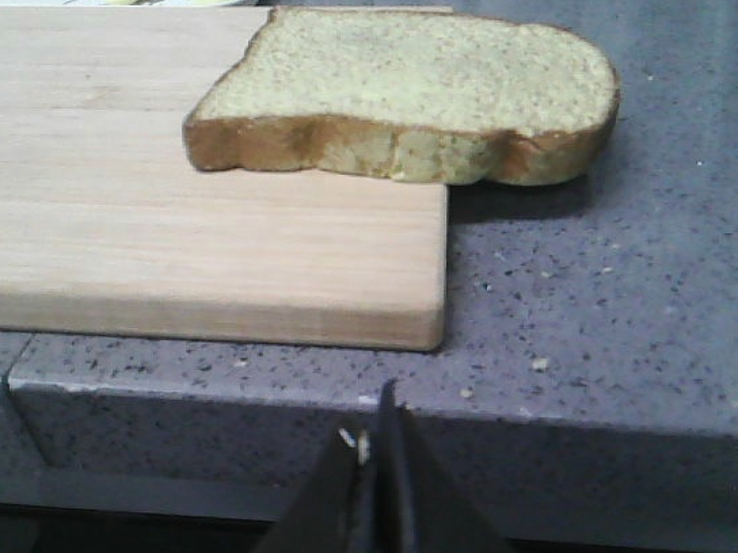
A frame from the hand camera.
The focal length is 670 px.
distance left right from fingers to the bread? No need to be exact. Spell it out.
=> Fifteen millimetres to the right
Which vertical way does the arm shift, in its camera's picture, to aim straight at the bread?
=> Up
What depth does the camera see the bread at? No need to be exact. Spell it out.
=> Two hundred thirty-three millimetres
